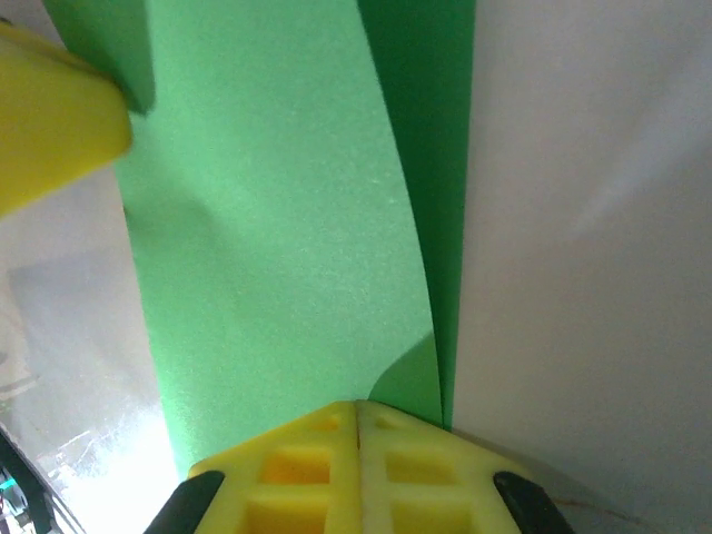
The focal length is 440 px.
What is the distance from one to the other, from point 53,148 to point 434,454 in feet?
0.296

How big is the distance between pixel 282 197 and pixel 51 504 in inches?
13.83

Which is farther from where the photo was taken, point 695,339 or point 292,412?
point 292,412

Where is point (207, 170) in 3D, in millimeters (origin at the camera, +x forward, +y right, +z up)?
(96, -32, 21)

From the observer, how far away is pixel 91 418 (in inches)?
7.79

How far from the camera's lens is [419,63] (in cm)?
6.2

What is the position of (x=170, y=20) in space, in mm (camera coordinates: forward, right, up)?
(88, -37, 50)

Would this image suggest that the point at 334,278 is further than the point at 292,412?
No

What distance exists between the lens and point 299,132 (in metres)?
0.078

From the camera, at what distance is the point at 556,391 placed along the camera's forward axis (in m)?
0.065

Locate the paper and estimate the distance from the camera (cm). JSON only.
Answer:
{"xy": [278, 245], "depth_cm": 9.1}

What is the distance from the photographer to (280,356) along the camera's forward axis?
10.1 centimetres

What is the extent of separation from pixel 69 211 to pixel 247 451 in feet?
0.394

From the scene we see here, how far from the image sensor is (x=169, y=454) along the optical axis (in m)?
0.157

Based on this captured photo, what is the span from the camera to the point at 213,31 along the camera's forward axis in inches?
3.27

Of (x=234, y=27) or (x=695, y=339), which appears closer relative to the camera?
(x=695, y=339)

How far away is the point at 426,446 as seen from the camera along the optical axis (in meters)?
0.071

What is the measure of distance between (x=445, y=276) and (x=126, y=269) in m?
0.106
